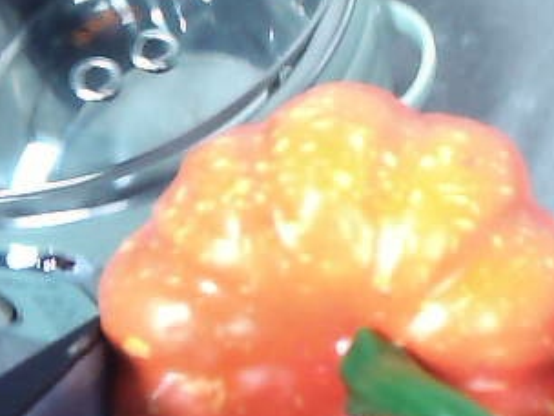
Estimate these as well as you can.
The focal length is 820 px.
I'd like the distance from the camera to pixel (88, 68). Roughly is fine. 48 cm
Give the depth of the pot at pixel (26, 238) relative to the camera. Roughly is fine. 31 cm
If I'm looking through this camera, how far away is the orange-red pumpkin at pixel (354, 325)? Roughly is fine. 11 cm
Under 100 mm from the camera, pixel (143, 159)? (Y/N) N
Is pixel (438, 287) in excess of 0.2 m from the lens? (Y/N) N
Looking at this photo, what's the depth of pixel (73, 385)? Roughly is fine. 10 cm
